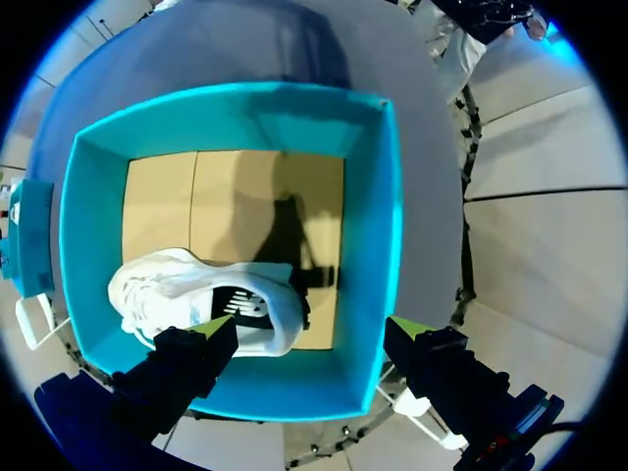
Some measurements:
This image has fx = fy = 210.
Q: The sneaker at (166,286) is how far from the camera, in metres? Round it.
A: 0.17 metres
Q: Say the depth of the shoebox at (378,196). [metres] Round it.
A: 0.17 metres
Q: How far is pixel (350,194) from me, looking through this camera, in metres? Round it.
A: 0.25 metres
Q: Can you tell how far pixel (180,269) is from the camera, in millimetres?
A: 202 millimetres
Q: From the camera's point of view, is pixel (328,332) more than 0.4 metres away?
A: no
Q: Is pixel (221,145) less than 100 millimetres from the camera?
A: no
